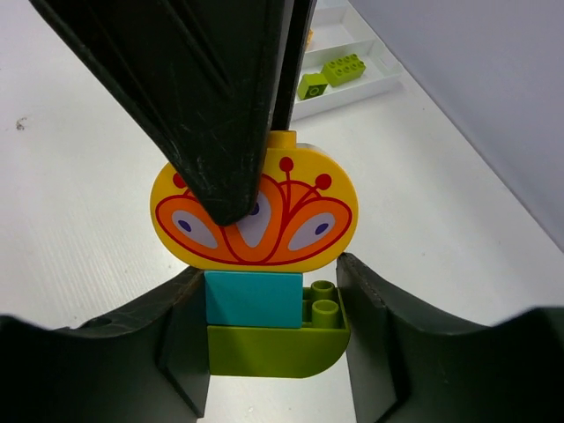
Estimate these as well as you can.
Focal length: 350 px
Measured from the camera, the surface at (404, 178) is 47.0 centimeters away.
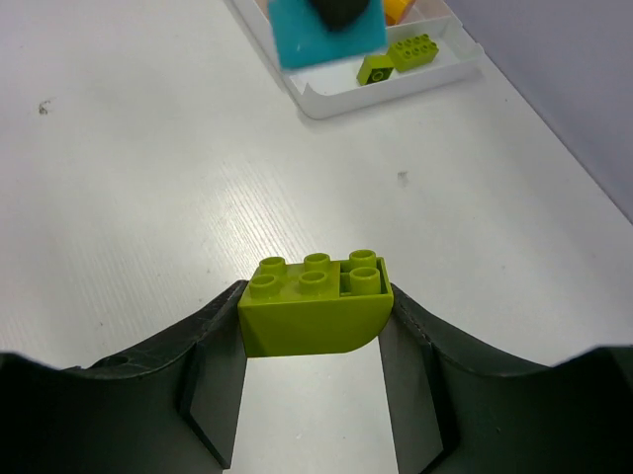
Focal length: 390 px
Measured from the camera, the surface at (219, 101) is 40.7 centimeters away.
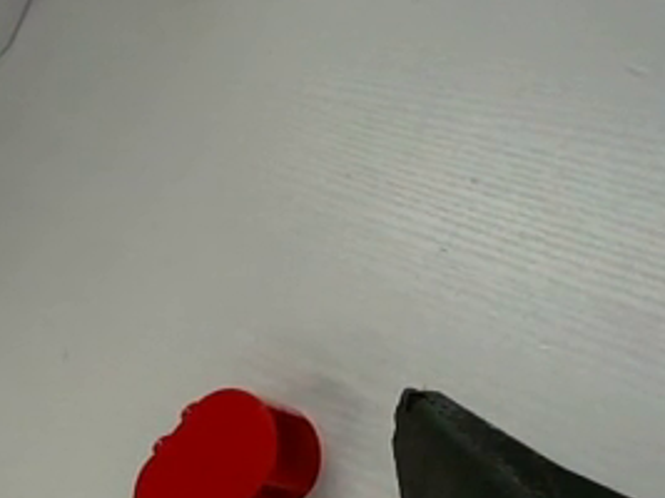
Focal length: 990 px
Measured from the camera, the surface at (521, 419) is 31.1 centimeters away.
